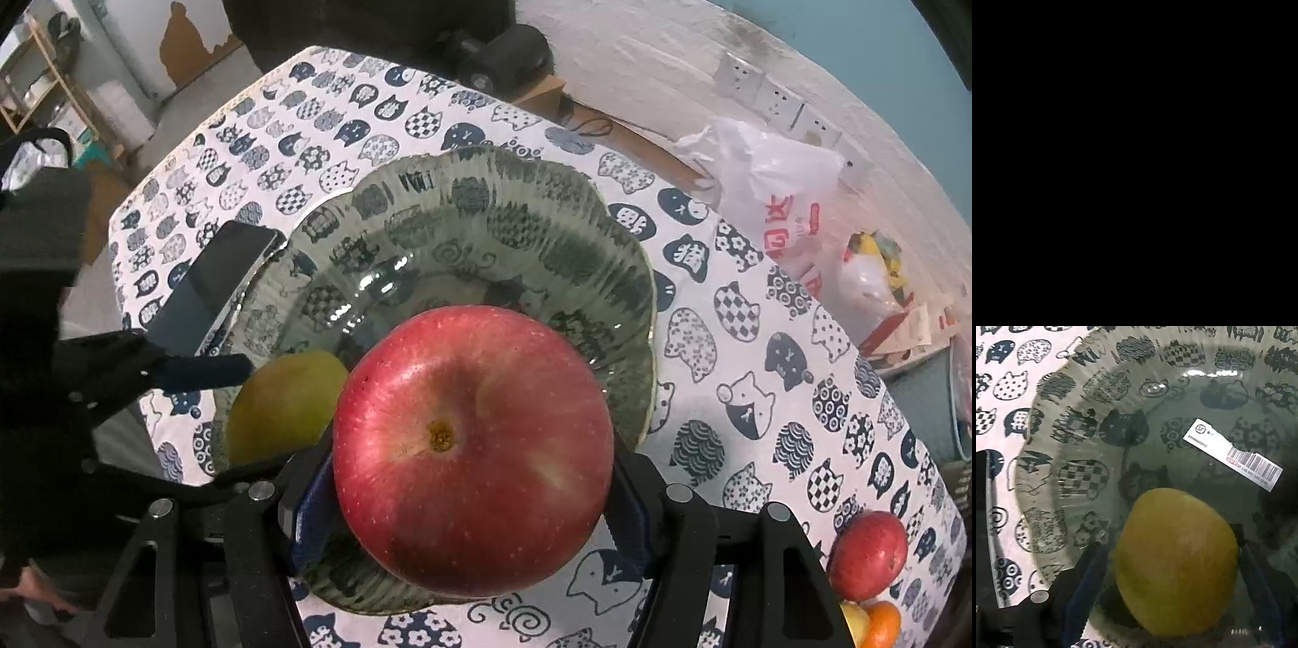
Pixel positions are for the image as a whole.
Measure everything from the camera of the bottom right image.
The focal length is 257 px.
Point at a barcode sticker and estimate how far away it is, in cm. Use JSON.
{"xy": [1232, 454], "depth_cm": 18.4}
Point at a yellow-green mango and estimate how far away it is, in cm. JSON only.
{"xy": [1176, 561], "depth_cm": 10.6}
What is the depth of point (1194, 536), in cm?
11.2
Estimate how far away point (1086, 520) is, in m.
0.18
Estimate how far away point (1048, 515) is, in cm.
17.2
